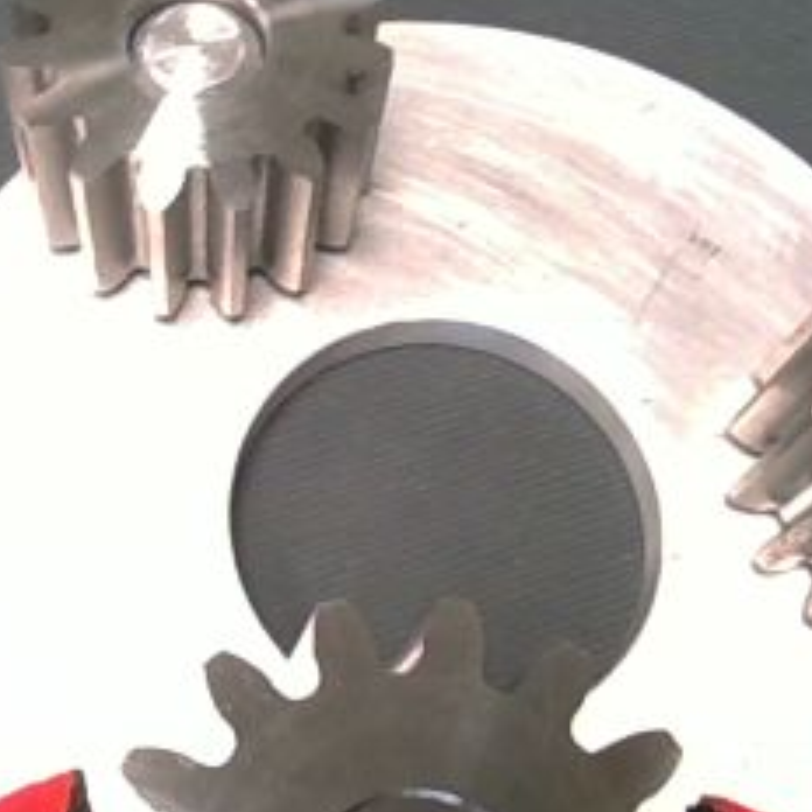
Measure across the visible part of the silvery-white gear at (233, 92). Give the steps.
True size ~ 4.0 cm
Opposite edges: (25, 170), (376, 40)
Size in pixels = sqrt((376 - 25)**2 + (170 - 40)**2) = 374 px
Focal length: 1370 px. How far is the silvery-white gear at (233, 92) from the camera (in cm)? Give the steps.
Depth = focal length * true size / size in pixels = 1370 * 4.0 / 374 = 14.7 cm
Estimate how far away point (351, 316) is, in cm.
16.5
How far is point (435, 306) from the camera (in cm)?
16.6
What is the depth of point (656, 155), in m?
0.173
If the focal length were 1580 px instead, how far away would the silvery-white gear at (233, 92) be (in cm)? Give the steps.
Depth = focal length * true size / size in pixels = 1580 * 4.0 / 374 = 16.9 cm
